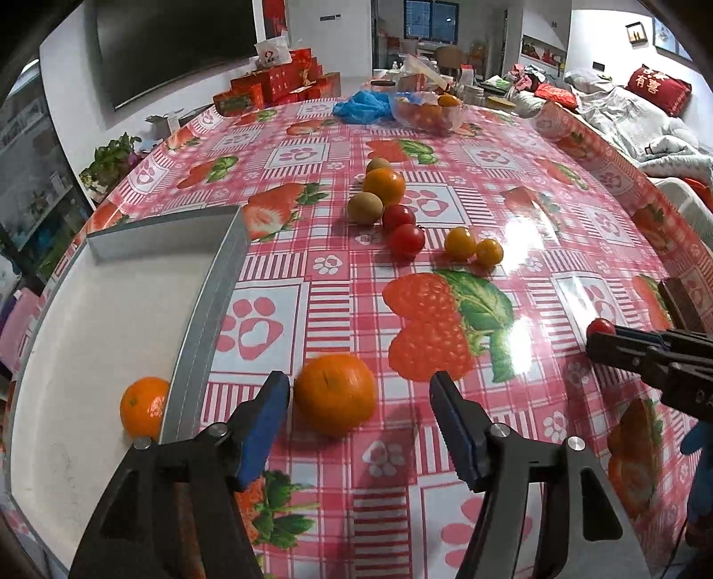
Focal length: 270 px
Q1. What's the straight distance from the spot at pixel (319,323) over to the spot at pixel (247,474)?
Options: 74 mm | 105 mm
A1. 105 mm

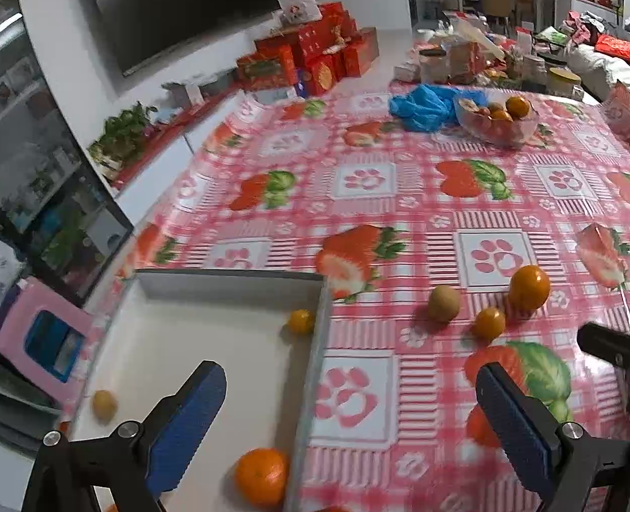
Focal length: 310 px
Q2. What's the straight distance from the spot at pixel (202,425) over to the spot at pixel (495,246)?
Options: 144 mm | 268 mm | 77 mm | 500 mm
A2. 268 mm

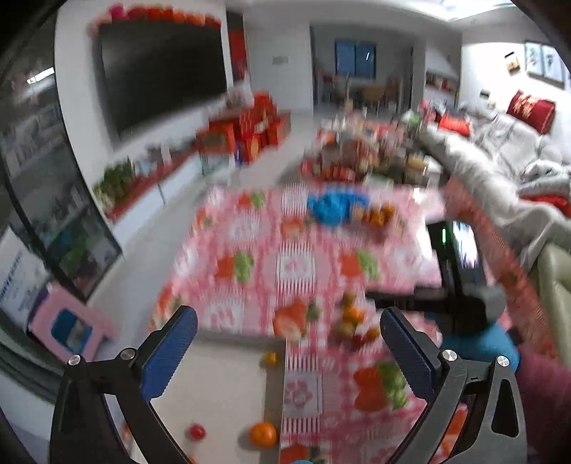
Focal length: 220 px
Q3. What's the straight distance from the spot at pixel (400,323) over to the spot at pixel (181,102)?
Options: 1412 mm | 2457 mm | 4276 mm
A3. 2457 mm

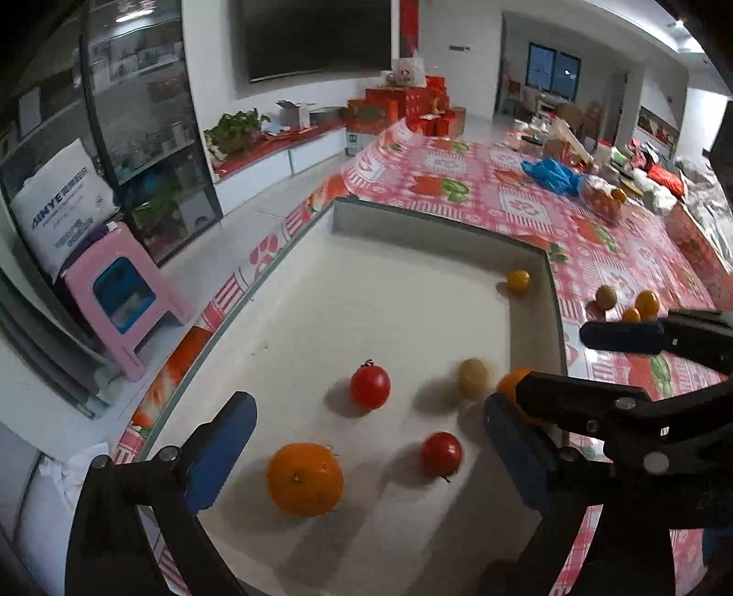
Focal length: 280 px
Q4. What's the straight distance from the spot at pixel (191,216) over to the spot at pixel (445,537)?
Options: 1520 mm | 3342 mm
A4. 1520 mm

